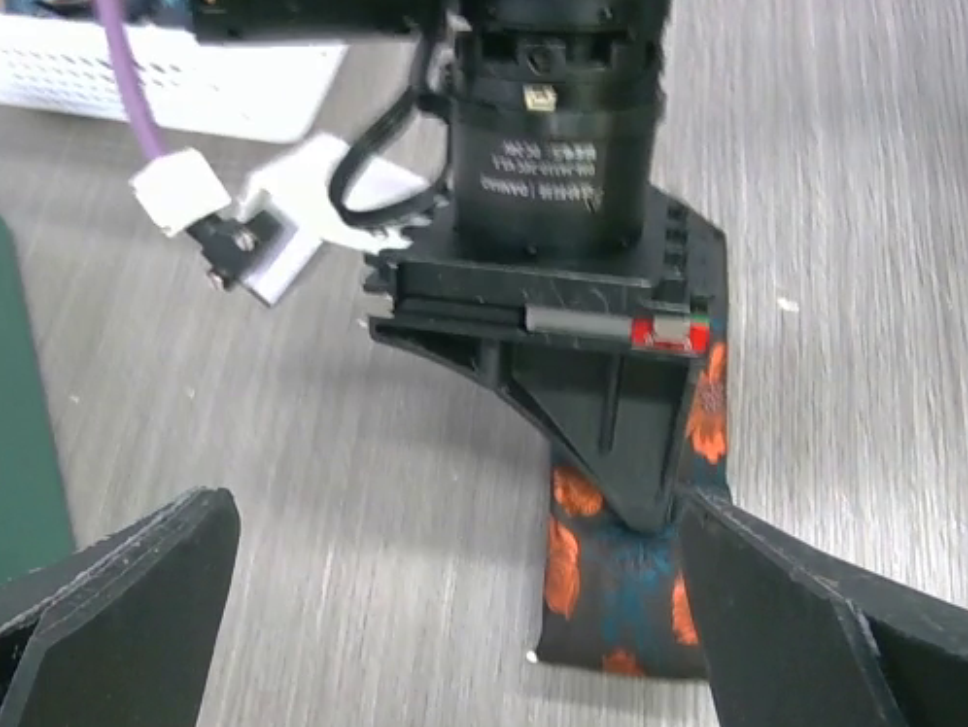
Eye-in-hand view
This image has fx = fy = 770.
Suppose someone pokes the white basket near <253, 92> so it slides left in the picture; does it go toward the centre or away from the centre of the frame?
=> away from the centre
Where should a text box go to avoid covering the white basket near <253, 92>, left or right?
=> right
